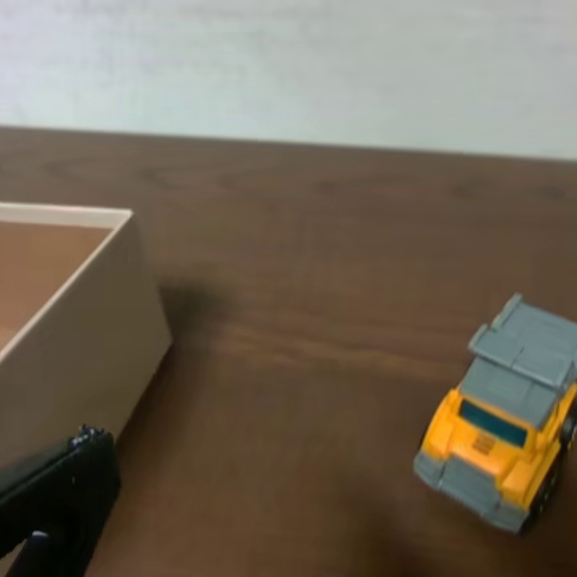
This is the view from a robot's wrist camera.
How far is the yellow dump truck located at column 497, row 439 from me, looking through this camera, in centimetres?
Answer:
approximately 23.4 cm
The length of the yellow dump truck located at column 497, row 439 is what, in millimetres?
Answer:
approximately 106 mm
